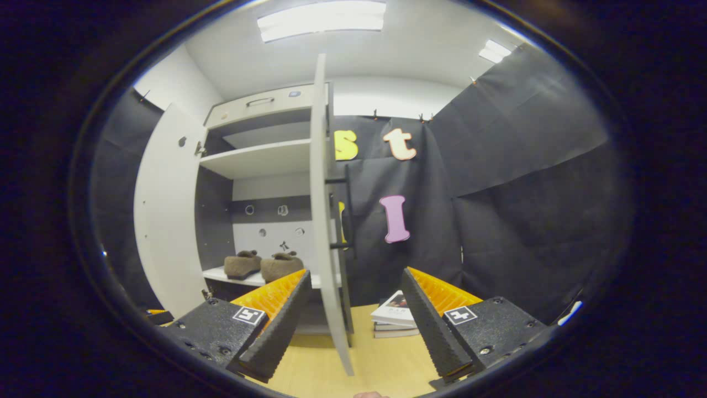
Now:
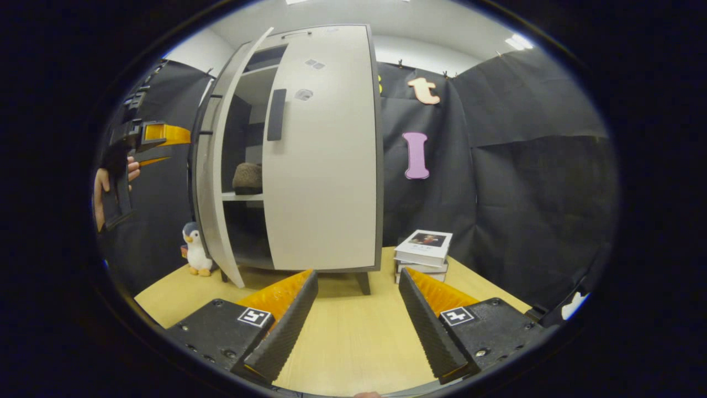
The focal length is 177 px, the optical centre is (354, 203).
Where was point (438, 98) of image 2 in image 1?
[415, 151]
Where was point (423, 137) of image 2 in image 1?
[400, 199]
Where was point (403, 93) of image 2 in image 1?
[379, 150]
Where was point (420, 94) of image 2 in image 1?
[395, 150]
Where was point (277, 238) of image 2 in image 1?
hidden
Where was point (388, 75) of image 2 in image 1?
[363, 131]
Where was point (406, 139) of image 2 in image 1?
[384, 204]
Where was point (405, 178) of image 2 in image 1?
[386, 243]
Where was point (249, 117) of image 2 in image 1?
[232, 193]
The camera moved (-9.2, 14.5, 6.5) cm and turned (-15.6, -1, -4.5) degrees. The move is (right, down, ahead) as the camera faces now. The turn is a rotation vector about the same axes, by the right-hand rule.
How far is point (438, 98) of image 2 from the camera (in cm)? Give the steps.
Same point in image 1: (415, 151)
Lens distortion: too large to triangulate
Estimated depth ~ 89.2 cm
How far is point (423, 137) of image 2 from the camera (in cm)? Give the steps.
Same point in image 1: (400, 199)
Lens distortion: too large to triangulate
Estimated depth ~ 90.5 cm
